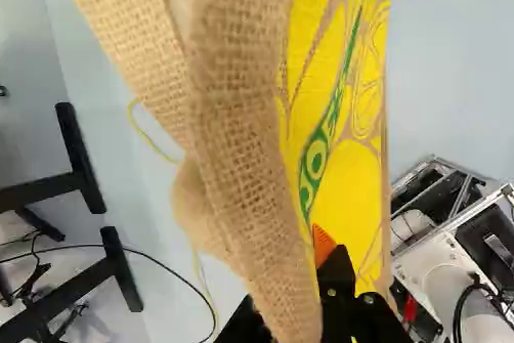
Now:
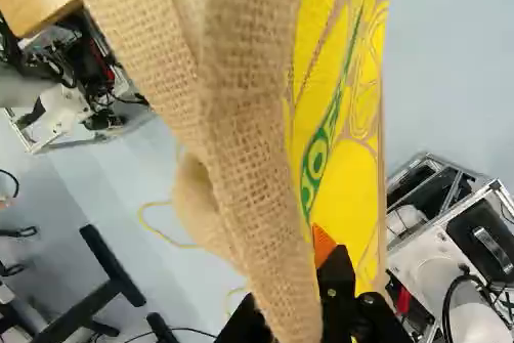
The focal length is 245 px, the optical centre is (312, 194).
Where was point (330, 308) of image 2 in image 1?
on the gripper
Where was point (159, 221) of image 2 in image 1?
[149, 122]
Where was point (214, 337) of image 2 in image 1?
[169, 271]
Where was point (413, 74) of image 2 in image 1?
[472, 45]
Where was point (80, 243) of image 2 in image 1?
[51, 121]
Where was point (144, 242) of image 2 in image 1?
[125, 141]
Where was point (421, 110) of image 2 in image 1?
[467, 86]
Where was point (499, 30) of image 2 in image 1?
out of view
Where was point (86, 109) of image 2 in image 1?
out of view
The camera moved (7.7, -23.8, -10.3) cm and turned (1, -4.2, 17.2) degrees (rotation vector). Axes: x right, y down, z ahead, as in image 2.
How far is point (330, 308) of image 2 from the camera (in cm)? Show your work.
Same point in image 1: it moves with the camera, so can't triangulate
Depth by eye ≈ 11.9 cm
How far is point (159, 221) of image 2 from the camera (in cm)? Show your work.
Same point in image 1: (149, 122)
Lens distortion: small
Without the rotation = (149, 122) rotated by (-1, 4.2, -17.2) degrees = (162, 176)
Parallax in y = 176 - 221 = -45 px
Pixels from centre = 176 - 194 = -18 px
Depth = (focal length * move down - pixels from centre * move ahead) / parallax = (245 * (-23.8) - (-18) * (-10.3)) / (-45) = (-5831 - 185.4) / (-45) = -6016.4 / (-45) = 133.7 cm
